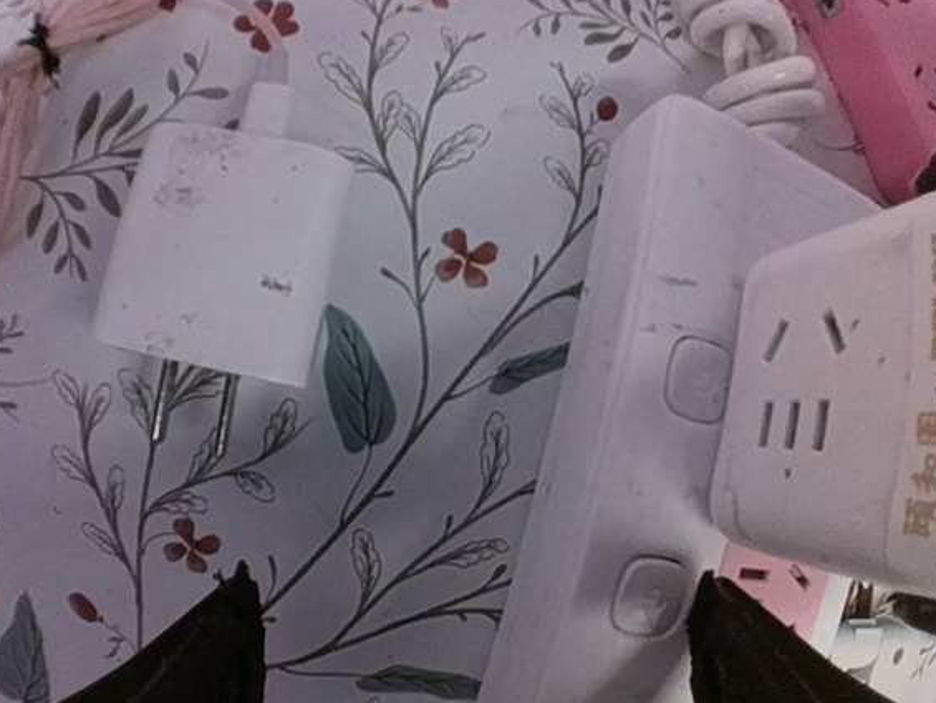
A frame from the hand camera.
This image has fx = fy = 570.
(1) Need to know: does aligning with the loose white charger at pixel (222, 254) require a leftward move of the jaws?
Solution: Yes.
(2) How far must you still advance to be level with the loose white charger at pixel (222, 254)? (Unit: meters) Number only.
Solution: 0.022
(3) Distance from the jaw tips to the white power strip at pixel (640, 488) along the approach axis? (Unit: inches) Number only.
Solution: 0.4
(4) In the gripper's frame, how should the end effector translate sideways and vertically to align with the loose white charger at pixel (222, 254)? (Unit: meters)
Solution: 0.043 left and 0.061 up
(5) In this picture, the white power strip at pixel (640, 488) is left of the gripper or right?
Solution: right
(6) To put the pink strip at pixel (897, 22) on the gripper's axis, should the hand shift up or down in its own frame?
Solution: up
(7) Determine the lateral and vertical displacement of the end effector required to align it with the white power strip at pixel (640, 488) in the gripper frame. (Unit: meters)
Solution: 0.029 right and 0.022 up
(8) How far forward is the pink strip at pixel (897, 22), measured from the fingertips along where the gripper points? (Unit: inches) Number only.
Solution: 4.1
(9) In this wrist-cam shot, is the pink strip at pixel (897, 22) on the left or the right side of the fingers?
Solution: right
